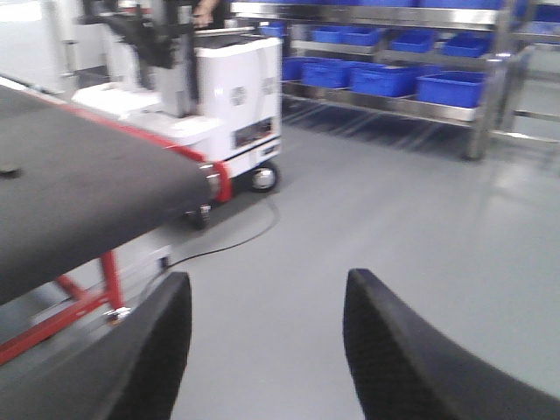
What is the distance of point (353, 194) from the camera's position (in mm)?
2403

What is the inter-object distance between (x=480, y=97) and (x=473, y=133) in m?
0.228

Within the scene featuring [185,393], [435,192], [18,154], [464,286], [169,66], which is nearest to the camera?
[18,154]

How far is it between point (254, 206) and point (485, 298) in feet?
3.837

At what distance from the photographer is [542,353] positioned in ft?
4.556

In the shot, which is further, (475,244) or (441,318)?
(475,244)

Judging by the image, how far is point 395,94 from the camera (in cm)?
290.5

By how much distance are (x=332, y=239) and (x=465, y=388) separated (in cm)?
195.3

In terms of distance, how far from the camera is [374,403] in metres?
0.100

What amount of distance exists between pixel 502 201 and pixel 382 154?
84.0cm

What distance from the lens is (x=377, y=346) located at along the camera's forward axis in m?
0.100

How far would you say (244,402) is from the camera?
125.4 cm

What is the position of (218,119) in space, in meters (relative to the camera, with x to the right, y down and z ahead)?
(-0.242, -0.331, 1.967)

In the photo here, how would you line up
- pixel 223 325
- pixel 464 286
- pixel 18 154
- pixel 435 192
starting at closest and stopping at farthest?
pixel 18 154
pixel 223 325
pixel 464 286
pixel 435 192

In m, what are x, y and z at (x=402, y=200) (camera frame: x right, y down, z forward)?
(0.706, 0.047, 2.325)

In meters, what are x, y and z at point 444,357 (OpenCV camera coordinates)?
(0.032, 0.031, 0.082)

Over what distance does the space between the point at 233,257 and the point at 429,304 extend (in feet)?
2.659

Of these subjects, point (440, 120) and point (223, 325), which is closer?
point (223, 325)

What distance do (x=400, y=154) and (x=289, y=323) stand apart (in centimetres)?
175.2

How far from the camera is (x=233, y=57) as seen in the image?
191.1cm

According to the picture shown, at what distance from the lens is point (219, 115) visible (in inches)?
77.05

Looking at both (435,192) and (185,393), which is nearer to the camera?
(185,393)

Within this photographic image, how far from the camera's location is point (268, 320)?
154.1 centimetres
